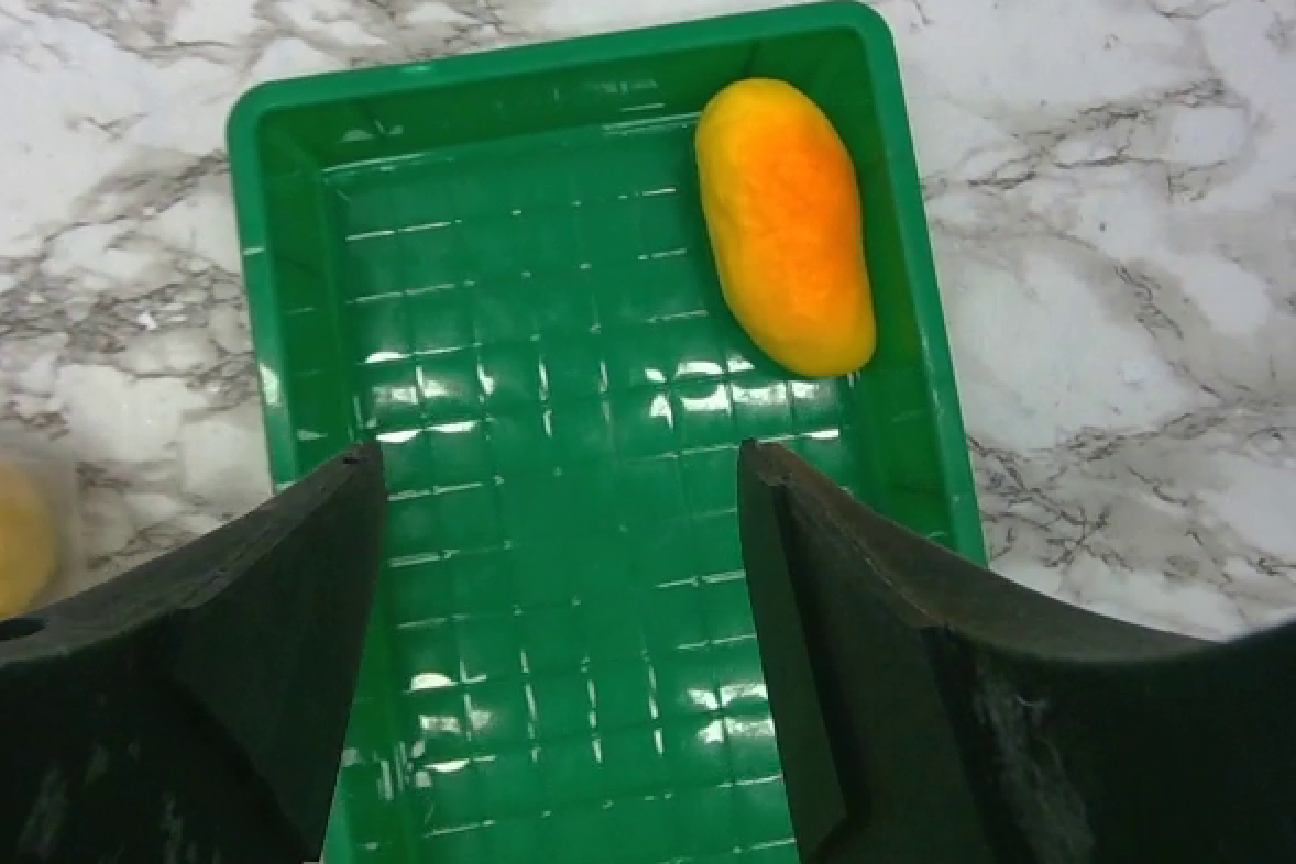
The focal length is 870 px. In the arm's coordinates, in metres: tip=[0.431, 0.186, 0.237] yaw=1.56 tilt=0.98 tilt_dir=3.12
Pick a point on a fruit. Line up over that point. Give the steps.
Fruit: pixel (780, 196)
Going straight down, the gripper lands at: (579, 457)
Error right in the image ≈ 0.076 m
Error up in the image ≈ 0.095 m
Image right, in the arm's axes = (cos(yaw), sin(yaw)) = (cos(1.56), sin(1.56)) = (0.011, 1.000)
Image up, in the arm's axes = (-sin(yaw), cos(yaw)) = (-1.000, 0.011)
Move = error right * image right + error up * image up = 0.076 * (0.011, 1.000) + 0.095 * (-1.000, 0.011) = (-0.094, 0.077) m
New position = tip + move = (0.431, 0.186) + (-0.094, 0.077) = (0.337, 0.263) m
Length of the move = sqrt((-0.094)^2 + 0.077^2) = 0.122 m
Lined up to begin with (within 0.02 m)? 0.122 >= 0.02, so no
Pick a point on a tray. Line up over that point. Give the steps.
Tray: pixel (487, 300)
Going straight down, the gripper lands at: (579, 457)
Error right in the image ≈ -0.039 m
Error up in the image ≈ 0.067 m
Image right, in the arm's axes = (cos(yaw), sin(yaw)) = (cos(1.56), sin(1.56)) = (0.011, 1.000)
Image up, in the arm's axes = (-sin(yaw), cos(yaw)) = (-1.000, 0.011)
Move = error right * image right + error up * image up = -0.039 * (0.011, 1.000) + 0.067 * (-1.000, 0.011) = (-0.067, -0.038) m
New position = tip + move = (0.431, 0.186) + (-0.067, -0.038) = (0.364, 0.148) m
Length of the move = sqrt((-0.067)^2 + (-0.038)^2) = 0.077 m
Lined up to begin with (within 0.02 m)? 0.077 >= 0.02, so no
